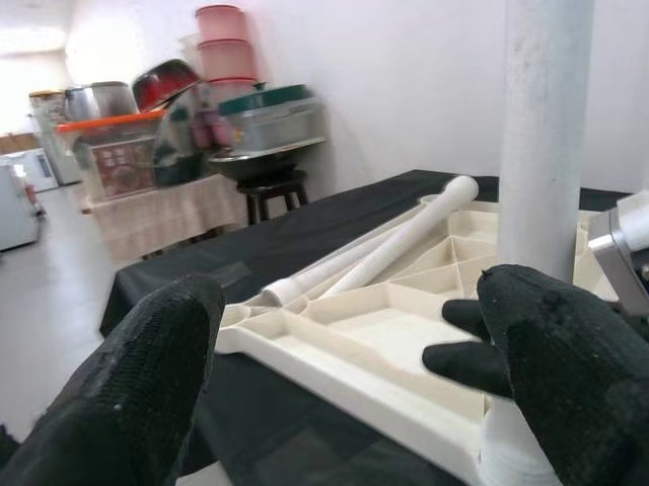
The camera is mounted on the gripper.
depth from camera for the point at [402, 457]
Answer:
~32.1 cm
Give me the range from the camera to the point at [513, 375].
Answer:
~8.1 cm
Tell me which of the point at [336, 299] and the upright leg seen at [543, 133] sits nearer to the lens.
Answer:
The upright leg seen at [543, 133]
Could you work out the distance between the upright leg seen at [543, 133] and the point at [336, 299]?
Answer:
~32.8 cm
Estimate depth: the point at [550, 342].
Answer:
~7.4 cm
